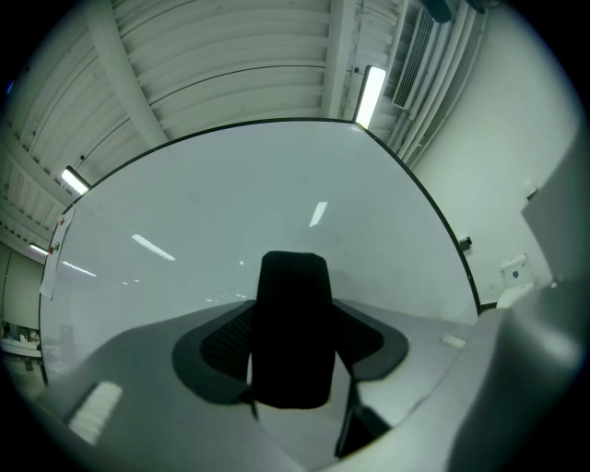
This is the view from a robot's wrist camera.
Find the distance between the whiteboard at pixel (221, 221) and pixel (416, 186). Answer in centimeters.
About 31.8 cm
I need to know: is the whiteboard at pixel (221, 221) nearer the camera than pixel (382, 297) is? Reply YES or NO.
NO
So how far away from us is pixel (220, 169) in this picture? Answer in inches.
About 6.6 in
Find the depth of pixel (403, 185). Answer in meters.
About 0.192 m
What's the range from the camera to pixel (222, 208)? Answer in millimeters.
About 140 mm
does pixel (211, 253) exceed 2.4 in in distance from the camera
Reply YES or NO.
YES
